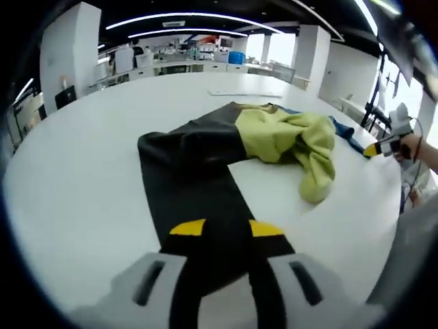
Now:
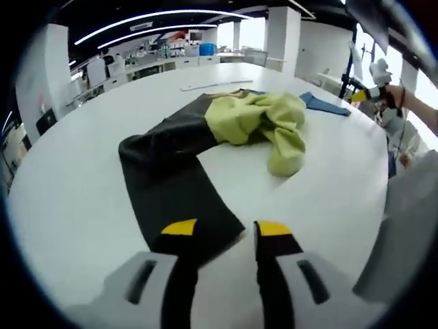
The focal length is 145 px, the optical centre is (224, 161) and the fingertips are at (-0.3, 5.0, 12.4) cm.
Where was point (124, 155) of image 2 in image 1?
[144, 151]
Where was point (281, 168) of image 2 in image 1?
[314, 194]
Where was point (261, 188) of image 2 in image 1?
[291, 212]
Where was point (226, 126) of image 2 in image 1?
[261, 141]
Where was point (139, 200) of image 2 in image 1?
[156, 202]
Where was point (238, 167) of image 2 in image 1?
[268, 186]
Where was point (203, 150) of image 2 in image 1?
[231, 162]
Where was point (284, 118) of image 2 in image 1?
[320, 143]
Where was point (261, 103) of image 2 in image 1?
[295, 122]
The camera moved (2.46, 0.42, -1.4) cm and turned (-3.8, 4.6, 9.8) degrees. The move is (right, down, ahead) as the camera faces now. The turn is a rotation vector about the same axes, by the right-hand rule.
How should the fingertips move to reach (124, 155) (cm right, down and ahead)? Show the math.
Same point in image 1: (144, 151)
Lens distortion: too large to triangulate
Depth ≈ 18.0 cm
Right of the camera ≈ -15.1 cm
Down from the camera ≈ -0.8 cm
Offset = (right, down, depth) − fingertips = (-15.1, -0.8, 18.0) − (-0.3, 5.0, 12.4) = (-14.8, -5.8, 5.6) cm
If I closed now, would that point be between the fingertips? no
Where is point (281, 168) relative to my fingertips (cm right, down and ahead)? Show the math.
Same point in image 1: (314, 194)
Lens distortion: too large to triangulate
Depth ≈ 16.9 cm
Right of the camera ≈ 7.0 cm
Down from the camera ≈ 0.9 cm
Offset = (right, down, depth) − fingertips = (7.0, 0.9, 16.9) − (-0.3, 5.0, 12.4) = (7.3, -4.1, 4.5) cm
If I closed now, would that point be between the fingertips? no
